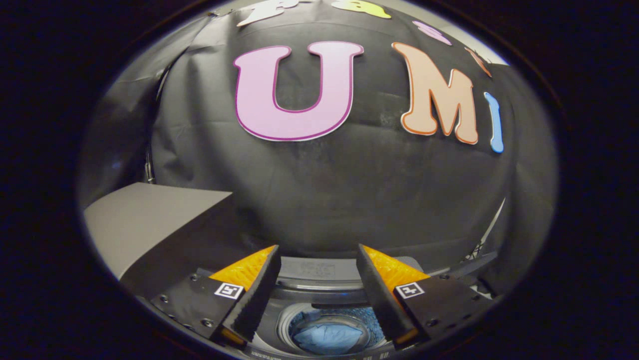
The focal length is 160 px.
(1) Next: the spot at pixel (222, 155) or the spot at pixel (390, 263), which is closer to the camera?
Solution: The spot at pixel (390, 263).
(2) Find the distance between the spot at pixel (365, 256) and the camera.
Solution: 11.8 cm.
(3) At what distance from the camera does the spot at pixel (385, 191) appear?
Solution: 36.6 cm.
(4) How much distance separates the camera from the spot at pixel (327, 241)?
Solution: 41.3 cm.
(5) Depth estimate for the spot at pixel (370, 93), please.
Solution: 28.5 cm.
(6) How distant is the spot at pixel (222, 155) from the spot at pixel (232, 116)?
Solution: 10.7 cm.
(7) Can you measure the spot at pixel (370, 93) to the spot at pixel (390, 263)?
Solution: 34.7 cm.
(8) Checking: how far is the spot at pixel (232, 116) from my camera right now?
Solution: 30.0 cm.
